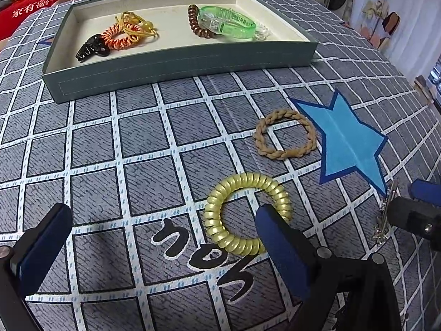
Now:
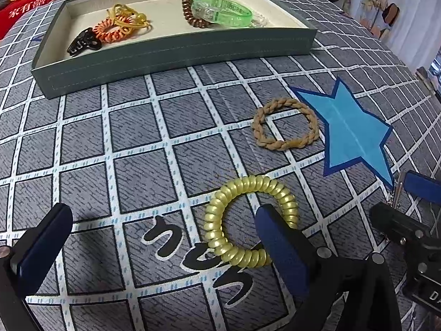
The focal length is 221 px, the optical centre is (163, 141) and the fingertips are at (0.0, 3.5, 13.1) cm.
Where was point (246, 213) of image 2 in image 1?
[248, 216]
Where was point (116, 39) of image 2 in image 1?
[123, 46]
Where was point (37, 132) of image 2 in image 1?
[47, 136]
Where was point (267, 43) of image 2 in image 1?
[269, 55]
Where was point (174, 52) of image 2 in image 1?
[181, 62]
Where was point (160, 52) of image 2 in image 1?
[167, 62]
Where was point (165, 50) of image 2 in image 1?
[172, 60]
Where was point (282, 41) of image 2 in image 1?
[283, 53]
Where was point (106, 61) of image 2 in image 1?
[116, 69]
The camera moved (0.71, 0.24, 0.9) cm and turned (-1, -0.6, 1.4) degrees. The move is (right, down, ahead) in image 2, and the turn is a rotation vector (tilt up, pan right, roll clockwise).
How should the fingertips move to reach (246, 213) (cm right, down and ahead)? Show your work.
In image 1: (248, 216)
Lens distortion: too large to triangulate
Estimated depth ≈ 11.5 cm
Right of the camera ≈ 4.7 cm
Down from the camera ≈ 4.1 cm
From the fingertips = (right, down, depth) - fingertips = (4.7, 4.1, 11.5) - (0.0, 3.5, 13.1) = (4.7, 0.6, -1.6) cm
If I closed now, would that point be between the fingertips? maybe
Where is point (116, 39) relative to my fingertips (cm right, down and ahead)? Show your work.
In image 1: (123, 46)
Lens distortion: too large to triangulate
Estimated depth ≈ 21.9 cm
Right of the camera ≈ -5.2 cm
Down from the camera ≈ -11.2 cm
From the fingertips = (right, down, depth) - fingertips = (-5.2, -11.2, 21.9) - (0.0, 3.5, 13.1) = (-5.2, -14.7, 8.8) cm
If I closed now, would that point be between the fingertips? no
